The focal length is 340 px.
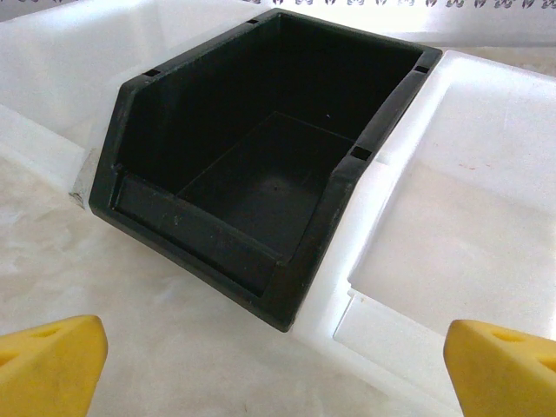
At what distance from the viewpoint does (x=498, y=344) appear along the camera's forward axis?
7.4 centimetres

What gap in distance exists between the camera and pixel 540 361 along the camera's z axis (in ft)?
0.223

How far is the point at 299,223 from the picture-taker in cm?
21.0

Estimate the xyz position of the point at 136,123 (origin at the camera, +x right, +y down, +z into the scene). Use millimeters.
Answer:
(-67, -43, 168)

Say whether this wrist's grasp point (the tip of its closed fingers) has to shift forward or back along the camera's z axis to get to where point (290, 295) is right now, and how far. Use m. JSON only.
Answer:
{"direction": "forward", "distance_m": 0.035}

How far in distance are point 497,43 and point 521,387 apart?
50.3 cm

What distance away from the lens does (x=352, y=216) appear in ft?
0.408

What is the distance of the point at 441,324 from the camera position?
167 millimetres

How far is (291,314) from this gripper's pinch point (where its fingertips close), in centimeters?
3.6

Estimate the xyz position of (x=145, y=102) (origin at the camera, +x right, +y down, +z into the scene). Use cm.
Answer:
(-6.2, -5.3, 16.7)

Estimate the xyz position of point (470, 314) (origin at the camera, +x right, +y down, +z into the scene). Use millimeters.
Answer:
(100, 52, 171)

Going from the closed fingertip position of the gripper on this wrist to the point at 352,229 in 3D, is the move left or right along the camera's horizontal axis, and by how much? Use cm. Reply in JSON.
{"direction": "right", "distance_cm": 2.8}

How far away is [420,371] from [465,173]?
174 millimetres

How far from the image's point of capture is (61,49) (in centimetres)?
24.2

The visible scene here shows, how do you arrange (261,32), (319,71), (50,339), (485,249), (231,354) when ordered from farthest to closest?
1. (319,71)
2. (261,32)
3. (485,249)
4. (231,354)
5. (50,339)

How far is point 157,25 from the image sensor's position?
0.292m

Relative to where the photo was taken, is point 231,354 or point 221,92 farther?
point 221,92

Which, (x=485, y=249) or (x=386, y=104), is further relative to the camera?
(x=485, y=249)

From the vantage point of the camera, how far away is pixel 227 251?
0.140m

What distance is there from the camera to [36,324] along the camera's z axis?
0.536 ft

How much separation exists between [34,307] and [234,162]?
146mm

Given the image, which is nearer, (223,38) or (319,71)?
(223,38)

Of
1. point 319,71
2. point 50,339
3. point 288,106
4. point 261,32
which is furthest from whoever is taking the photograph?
point 288,106

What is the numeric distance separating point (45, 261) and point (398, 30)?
1.422ft

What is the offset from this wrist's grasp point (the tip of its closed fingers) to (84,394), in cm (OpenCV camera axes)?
(-4.8, 1.2, -0.8)

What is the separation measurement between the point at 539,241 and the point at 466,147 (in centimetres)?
7.4
